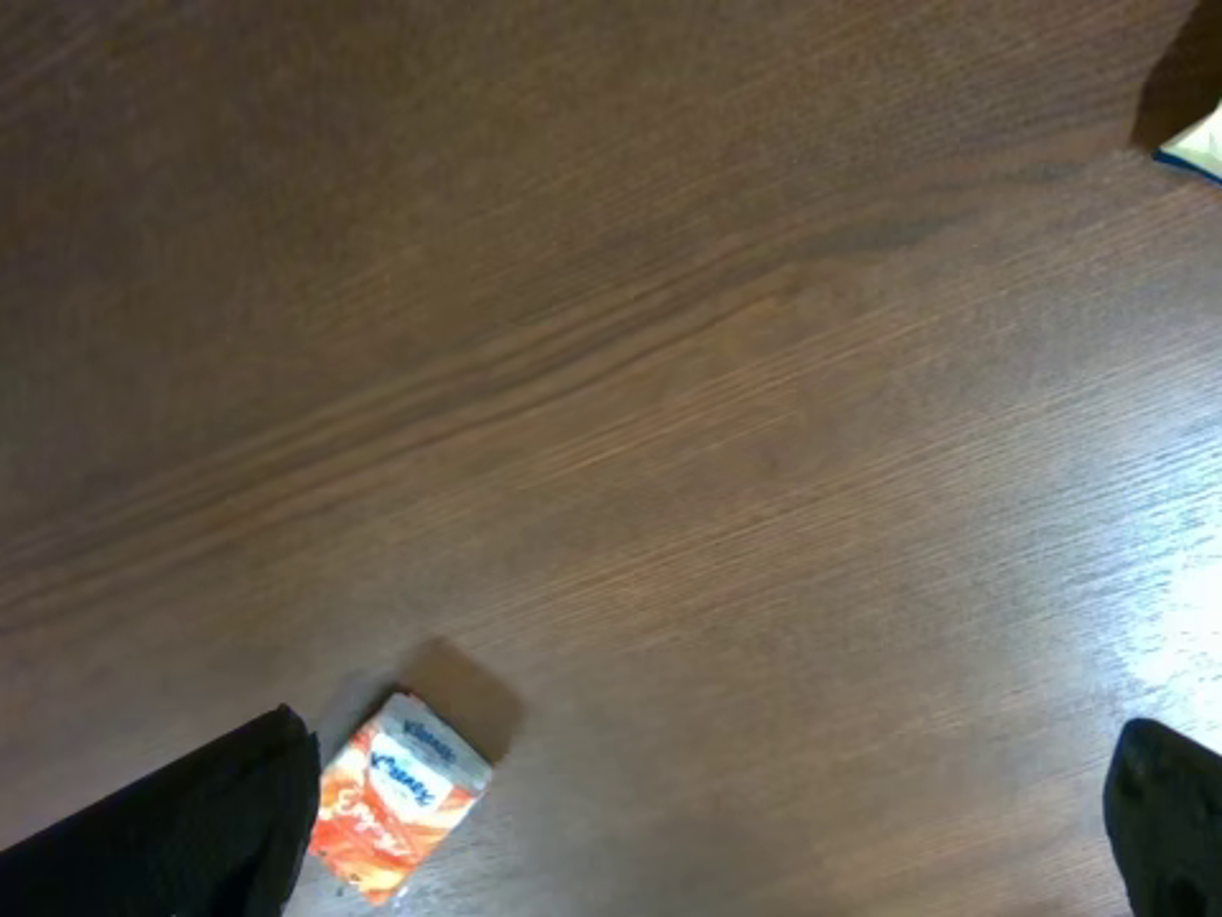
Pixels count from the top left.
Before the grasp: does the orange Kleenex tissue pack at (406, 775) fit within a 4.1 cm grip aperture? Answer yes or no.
No
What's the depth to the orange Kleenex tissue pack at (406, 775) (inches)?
Close to 13.1 in.
